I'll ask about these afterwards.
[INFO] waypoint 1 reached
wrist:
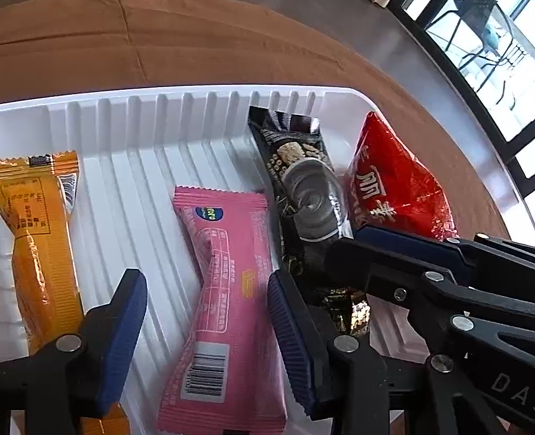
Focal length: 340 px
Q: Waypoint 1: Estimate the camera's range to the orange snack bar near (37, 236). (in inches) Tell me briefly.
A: Roughly 4 inches.
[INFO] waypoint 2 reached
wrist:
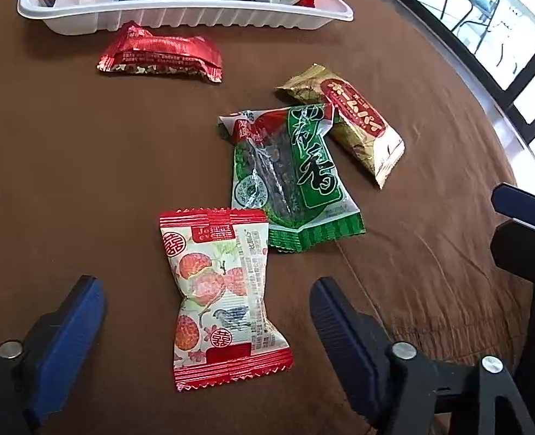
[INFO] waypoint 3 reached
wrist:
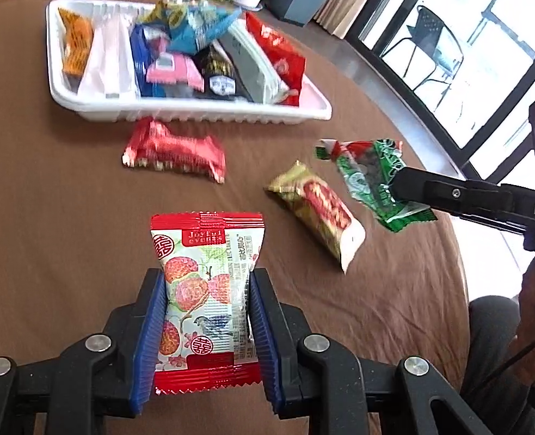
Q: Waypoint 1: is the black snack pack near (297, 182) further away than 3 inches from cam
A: Yes
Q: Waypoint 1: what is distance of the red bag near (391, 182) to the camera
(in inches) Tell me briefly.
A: I'd estimate 7 inches.
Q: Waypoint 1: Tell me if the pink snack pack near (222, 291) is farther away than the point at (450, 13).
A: No
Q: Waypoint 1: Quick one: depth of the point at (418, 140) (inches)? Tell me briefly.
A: 12 inches, roughly.
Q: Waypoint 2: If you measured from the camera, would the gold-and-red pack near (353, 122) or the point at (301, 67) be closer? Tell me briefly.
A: It's the gold-and-red pack near (353, 122).
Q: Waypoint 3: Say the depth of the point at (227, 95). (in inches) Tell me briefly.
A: It's 11 inches away.
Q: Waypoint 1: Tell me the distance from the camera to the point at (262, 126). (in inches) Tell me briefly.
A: I'd estimate 7 inches.
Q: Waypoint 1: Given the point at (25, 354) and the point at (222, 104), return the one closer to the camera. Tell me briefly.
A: The point at (25, 354), by the look of it.
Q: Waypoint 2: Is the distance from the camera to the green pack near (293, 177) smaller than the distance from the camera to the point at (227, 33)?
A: Yes
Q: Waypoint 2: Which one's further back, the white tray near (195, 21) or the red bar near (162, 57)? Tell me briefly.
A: It's the white tray.
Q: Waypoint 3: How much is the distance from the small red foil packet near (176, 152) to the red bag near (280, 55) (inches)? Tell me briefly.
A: Estimated: 7 inches.
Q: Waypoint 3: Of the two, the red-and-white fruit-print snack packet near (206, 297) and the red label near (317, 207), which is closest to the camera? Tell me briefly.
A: Looks like the red-and-white fruit-print snack packet.
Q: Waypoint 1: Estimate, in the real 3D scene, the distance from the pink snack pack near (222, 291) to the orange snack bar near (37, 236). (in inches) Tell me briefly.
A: Best guess: 3 inches.
